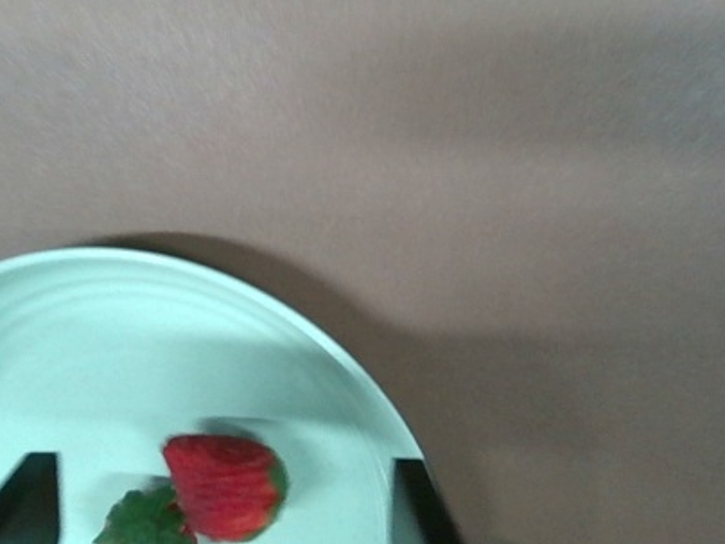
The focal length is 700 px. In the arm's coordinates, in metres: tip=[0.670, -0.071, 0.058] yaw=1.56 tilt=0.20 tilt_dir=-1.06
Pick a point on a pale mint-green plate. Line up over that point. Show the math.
Pale mint-green plate: at (90, 354)
Where the gripper would land: (266, 411)
Error right in the picture ≈ -0.057 m
Error up in the picture ≈ 0.016 m
Picture right, in the arm's axes = (cos(yaw), sin(yaw)) = (cos(1.56), sin(1.56)) = (0.011, 1.000)
Picture up, in the arm's axes = (-sin(yaw), cos(yaw)) = (-1.000, 0.011)
Move = error right * picture right + error up * picture up = -0.057 * (0.011, 1.000) + 0.016 * (-1.000, 0.011) = (-0.017, -0.057) m
New position = tip + move = (0.670, -0.071) + (-0.017, -0.057) = (0.653, -0.128) m
Distance to move = sqrt((-0.017)^2 + (-0.057)^2) = 0.059 m
Lined up before moving (within 0.02 m)? 0.059 >= 0.02, so no
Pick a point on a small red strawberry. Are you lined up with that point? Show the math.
Small red strawberry: at (230, 480)
Where the gripper would land: (266, 411)
Error right in the picture ≈ -0.008 m
Error up in the picture ≈ -0.014 m
Picture right, in the arm's axes = (cos(yaw), sin(yaw)) = (cos(1.56), sin(1.56)) = (0.011, 1.000)
Picture up, in the arm's axes = (-sin(yaw), cos(yaw)) = (-1.000, 0.011)
Move = error right * picture right + error up * picture up = -0.008 * (0.011, 1.000) + (-0.014) * (-1.000, 0.011) = (0.014, -0.008) m
New position = tip + move = (0.670, -0.071) + (0.014, -0.008) = (0.684, -0.079) m
Distance to move = sqrt(0.014^2 + (-0.008)^2) = 0.016 m
Lined up (within 0.02 m)? 0.016 < 0.02, so yes
